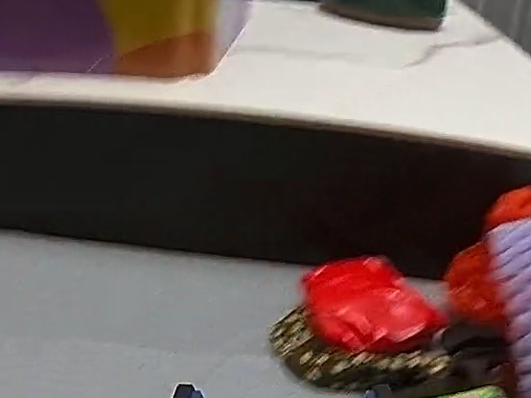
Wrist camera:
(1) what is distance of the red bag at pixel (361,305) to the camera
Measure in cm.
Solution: 30.7 cm.
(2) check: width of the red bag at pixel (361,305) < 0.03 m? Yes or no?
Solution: No.
